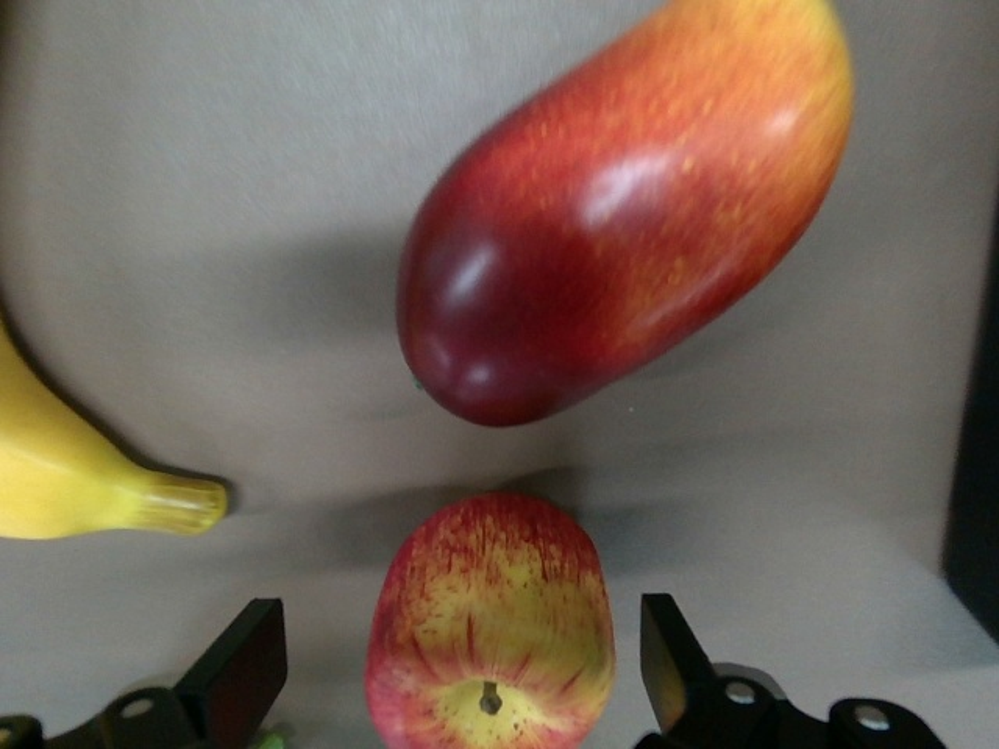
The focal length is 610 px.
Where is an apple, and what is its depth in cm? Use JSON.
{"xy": [490, 648], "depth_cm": 15.4}
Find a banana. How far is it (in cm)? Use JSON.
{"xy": [67, 482], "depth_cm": 17.4}
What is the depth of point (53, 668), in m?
0.227
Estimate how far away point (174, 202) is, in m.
0.164
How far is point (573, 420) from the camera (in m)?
0.194
